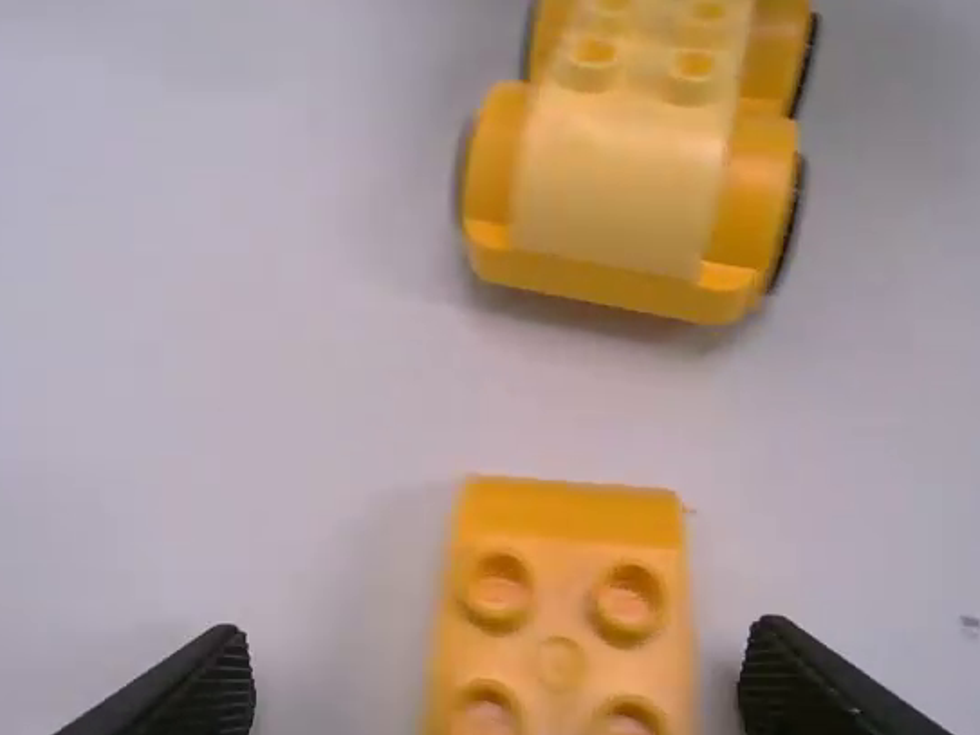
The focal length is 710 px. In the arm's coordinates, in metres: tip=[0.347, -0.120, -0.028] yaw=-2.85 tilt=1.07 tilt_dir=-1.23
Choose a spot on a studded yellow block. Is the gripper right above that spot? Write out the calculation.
Studded yellow block: pixel (558, 726)
Where the gripper would land: (499, 659)
Error right in the picture ≈ 0.008 m
Error up in the picture ≈ -0.010 m
Picture right, in the arm's axes = (cos(yaw), sin(yaw)) = (cos(-2.85), sin(-2.85)) = (-0.958, -0.287)
Picture up, in the arm's axes = (-sin(yaw), cos(yaw)) = (0.287, -0.958)
Move = error right · picture right + error up · picture up = 0.008 · (-0.958, -0.287) + (-0.010) · (0.287, -0.958) = (-0.011, 0.007) m
Goal = tip + move = (0.347, -0.120) + (-0.011, 0.007) = (0.336, -0.113) m
Distance to move = √((-0.011)² + 0.007²) = 0.013 m
Lined up (within 0.02 m)? 0.013 < 0.02, so yes
